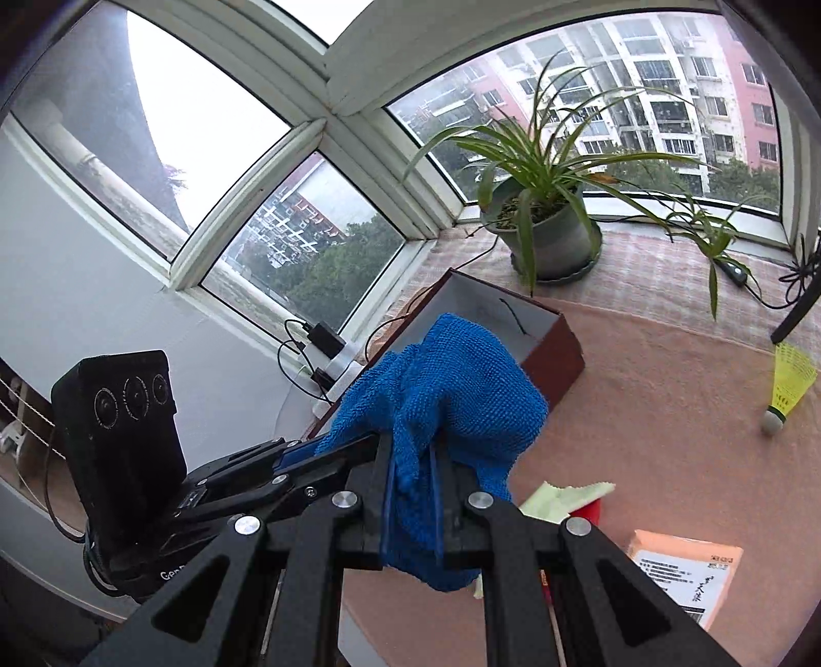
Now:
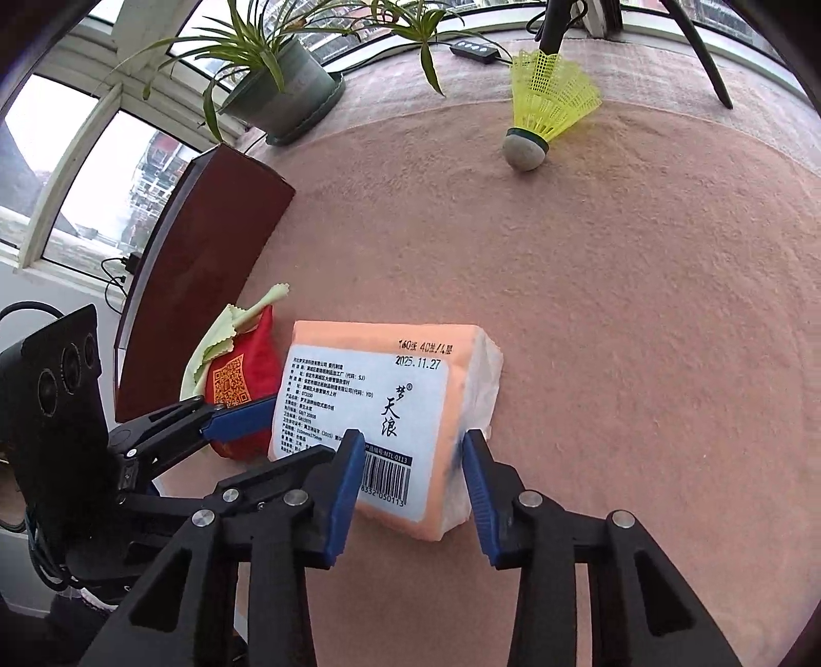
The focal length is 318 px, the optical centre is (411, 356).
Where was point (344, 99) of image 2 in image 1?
[605, 260]
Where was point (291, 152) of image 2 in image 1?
[558, 304]
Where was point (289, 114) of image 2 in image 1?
[561, 261]
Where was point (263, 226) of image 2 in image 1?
[556, 396]
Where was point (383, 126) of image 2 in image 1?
[670, 333]
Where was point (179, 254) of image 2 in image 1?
hidden
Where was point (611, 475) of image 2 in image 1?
out of view
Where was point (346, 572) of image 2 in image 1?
out of view
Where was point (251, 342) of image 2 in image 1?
hidden
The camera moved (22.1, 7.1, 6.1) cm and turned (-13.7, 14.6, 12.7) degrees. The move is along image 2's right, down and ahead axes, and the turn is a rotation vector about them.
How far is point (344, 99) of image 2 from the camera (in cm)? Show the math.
Match in image 1: (605, 260)
Lens distortion: too large to triangulate
Depth ≈ 31.2 cm
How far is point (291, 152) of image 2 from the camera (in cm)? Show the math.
Match in image 1: (558, 304)
Lens distortion: too large to triangulate
Depth ≈ 33.2 cm
